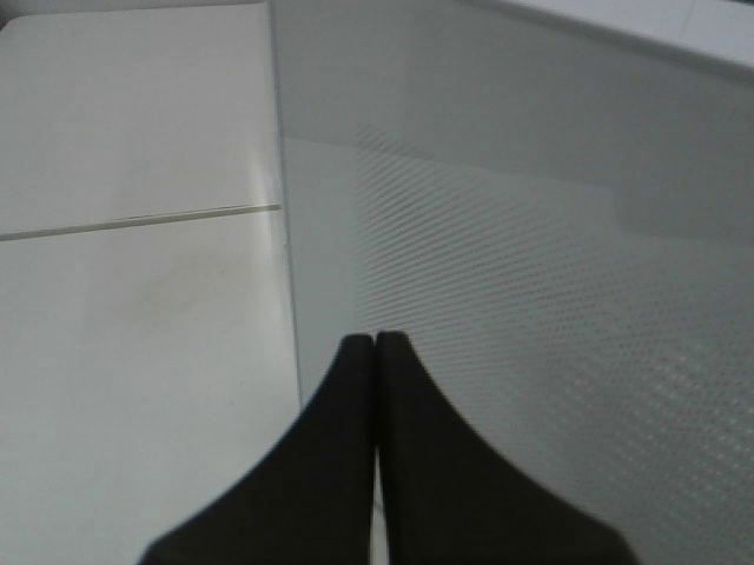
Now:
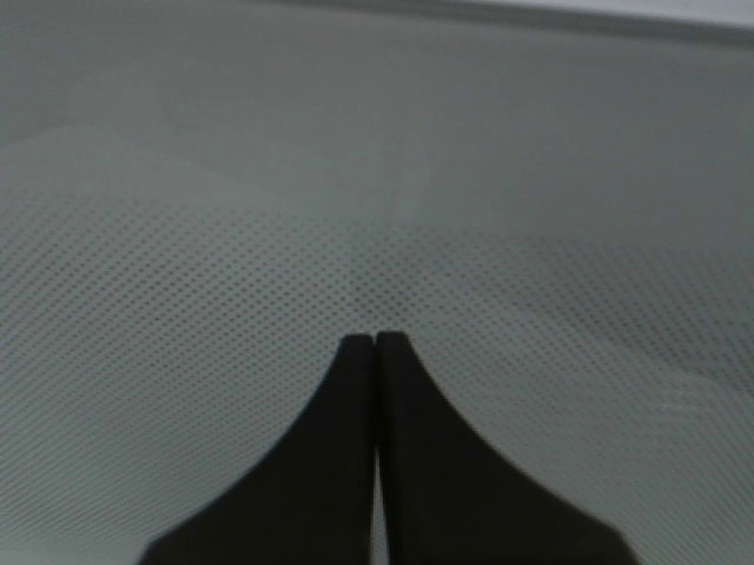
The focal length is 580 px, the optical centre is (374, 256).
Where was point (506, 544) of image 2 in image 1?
on the gripper
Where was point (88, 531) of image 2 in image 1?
hidden
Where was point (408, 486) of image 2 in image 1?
on the gripper
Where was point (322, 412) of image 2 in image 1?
on the gripper
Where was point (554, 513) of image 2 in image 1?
on the gripper
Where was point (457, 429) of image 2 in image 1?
on the gripper
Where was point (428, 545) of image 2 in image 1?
on the gripper
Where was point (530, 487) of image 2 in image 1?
on the gripper
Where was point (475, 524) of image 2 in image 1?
on the gripper
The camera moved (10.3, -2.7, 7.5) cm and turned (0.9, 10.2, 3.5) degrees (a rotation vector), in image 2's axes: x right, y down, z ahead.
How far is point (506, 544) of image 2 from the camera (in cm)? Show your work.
Match in image 1: it moves with the camera, so can't triangulate
Estimated depth ≈ 5.4 cm
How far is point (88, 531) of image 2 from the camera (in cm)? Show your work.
Match in image 1: hidden, so can't triangulate
Estimated depth ≈ 23.8 cm
